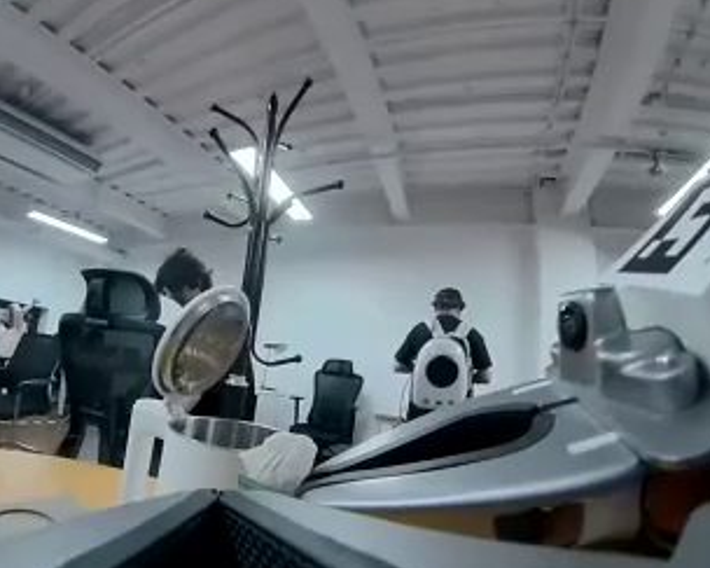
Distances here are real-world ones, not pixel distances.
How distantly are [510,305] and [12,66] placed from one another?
15.751 feet

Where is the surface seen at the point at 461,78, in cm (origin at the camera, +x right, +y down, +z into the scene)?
(79.8, -137.4, 241.4)

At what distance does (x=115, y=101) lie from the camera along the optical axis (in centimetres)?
204.5

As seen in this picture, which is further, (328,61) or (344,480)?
(328,61)

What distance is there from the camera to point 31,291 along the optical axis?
3315mm

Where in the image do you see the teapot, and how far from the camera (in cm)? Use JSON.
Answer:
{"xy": [188, 447], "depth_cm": 24.4}

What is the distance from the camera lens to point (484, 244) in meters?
3.81

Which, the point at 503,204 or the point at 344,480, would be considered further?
the point at 503,204

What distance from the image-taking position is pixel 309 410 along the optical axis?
11.706 ft

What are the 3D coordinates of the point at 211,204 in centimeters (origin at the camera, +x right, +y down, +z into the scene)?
(-174.6, -105.2, 421.3)

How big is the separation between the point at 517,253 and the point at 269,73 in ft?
9.26

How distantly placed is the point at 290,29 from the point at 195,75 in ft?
2.66

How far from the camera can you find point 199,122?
9.088ft

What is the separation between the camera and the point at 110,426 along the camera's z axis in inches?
34.30

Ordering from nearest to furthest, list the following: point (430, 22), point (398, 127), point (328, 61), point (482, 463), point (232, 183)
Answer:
point (482, 463) < point (430, 22) < point (328, 61) < point (398, 127) < point (232, 183)

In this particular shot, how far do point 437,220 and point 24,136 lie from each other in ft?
13.17

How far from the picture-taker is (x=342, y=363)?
364.8 cm

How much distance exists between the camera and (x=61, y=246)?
3715mm
